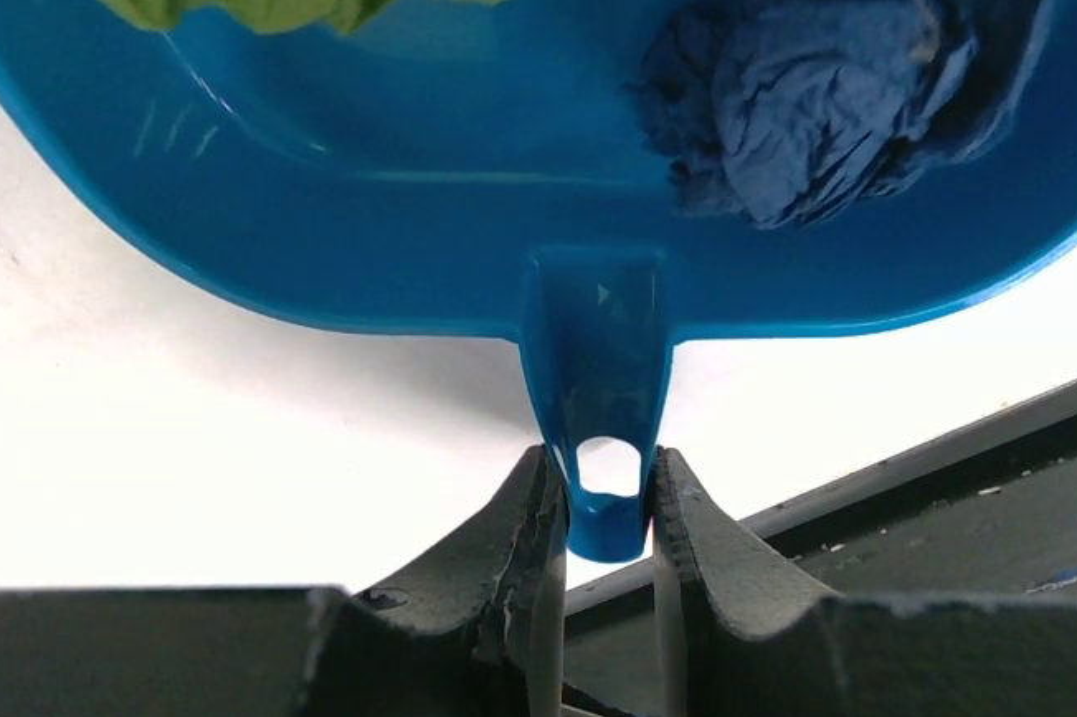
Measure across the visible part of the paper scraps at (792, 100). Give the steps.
Physical size ≈ 4.8 cm
Endpoints: (633, 100), (1016, 100)
Size in pixels = 1016 - 633 = 383 px
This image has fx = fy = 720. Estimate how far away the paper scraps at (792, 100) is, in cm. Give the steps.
Distance from the camera = focal length × physical size / size in pixels = 720 × 4.8 / 383 = 9.0 cm
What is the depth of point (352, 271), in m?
0.096
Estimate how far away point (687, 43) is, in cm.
9.1
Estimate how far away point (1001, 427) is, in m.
0.167
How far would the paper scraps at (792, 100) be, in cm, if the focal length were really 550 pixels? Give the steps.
Distance from the camera = focal length × physical size / size in pixels = 550 × 4.8 / 383 = 6.9 cm
